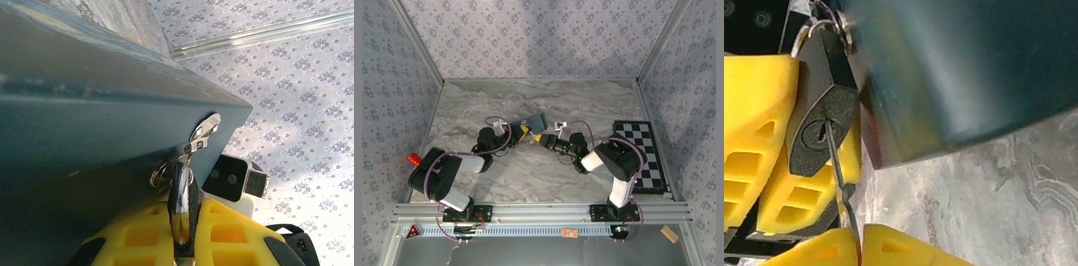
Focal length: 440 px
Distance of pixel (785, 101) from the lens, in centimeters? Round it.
Roughly 12 cm.
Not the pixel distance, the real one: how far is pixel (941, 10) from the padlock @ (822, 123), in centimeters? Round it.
Close to 7 cm.
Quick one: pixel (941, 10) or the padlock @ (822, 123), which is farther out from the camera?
I'd go with the padlock @ (822, 123).
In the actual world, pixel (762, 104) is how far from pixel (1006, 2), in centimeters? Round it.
Roughly 9 cm in a straight line.
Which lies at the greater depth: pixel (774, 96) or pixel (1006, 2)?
Pixel (774, 96) is deeper.
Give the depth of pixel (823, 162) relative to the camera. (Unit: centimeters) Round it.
The camera is 12 cm from pixel (823, 162).
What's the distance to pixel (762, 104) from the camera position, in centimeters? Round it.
Estimated at 12 cm.
